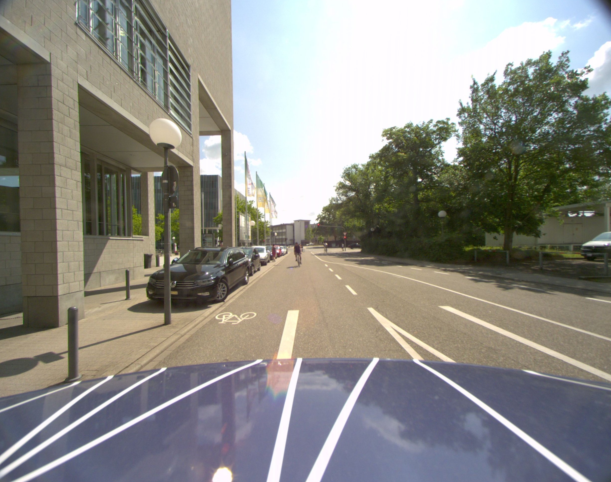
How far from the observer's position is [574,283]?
8.70m

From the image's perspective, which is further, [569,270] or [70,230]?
[569,270]

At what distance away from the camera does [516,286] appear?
8.73 metres

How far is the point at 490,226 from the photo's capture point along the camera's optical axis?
61.2 feet

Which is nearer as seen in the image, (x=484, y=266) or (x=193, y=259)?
(x=193, y=259)

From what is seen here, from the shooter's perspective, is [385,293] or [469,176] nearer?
[385,293]

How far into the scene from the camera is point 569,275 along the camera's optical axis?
10385 millimetres

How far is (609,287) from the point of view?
7.96 metres

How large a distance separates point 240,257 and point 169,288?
3.64 metres

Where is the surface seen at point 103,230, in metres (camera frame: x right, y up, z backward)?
(-7.64, 0.40, -8.35)

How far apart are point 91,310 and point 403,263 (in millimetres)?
18107

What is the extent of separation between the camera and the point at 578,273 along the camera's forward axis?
432 inches

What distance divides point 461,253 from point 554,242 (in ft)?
62.0

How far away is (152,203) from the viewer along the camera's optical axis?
1510cm

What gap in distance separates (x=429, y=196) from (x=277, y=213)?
21.4 meters

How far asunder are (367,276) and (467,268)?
728cm

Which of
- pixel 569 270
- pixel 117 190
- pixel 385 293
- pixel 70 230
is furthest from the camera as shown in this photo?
pixel 569 270

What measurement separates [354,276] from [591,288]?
26.5 feet

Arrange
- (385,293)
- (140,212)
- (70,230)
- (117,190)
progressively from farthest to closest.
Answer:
(140,212), (117,190), (385,293), (70,230)

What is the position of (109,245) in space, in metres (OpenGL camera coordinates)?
(-7.24, -0.16, -8.18)

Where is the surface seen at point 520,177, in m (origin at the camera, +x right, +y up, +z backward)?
(16.46, 4.87, -17.88)

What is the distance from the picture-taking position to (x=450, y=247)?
664 inches

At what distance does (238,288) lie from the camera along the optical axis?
8.61 m
